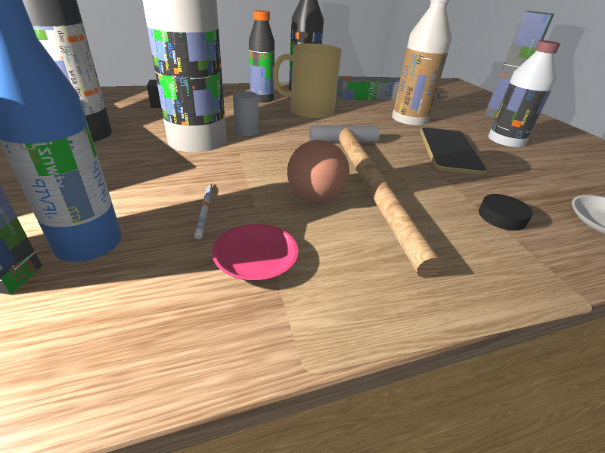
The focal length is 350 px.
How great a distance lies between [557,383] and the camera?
4.075 ft

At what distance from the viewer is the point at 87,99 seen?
1.599ft

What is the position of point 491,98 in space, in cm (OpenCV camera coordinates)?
(38.1, -25.7, 70.8)

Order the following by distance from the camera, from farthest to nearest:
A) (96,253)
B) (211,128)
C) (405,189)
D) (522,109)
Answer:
1. (522,109)
2. (211,128)
3. (405,189)
4. (96,253)

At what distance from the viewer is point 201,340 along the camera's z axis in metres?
0.26

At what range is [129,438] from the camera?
0.21 m

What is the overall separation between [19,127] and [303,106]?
47.6cm

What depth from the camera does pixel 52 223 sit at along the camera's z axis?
0.29 meters

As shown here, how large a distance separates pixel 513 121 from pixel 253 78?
47.1 cm

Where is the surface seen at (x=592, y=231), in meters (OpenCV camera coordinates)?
(0.341, 0.006, 0.415)

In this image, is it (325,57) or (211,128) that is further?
(325,57)

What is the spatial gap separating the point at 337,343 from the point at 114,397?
0.15 m

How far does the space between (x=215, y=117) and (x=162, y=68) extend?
3.46 inches

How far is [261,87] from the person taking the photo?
2.266ft

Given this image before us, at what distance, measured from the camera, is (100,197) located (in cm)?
30.7

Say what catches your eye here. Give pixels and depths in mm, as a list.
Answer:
- cylinder (246, 113): 546 mm
- ball (318, 171): 376 mm
- bottle (423, 66): 601 mm

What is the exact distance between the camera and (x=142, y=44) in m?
2.46

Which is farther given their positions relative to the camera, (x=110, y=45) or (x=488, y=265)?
(x=110, y=45)
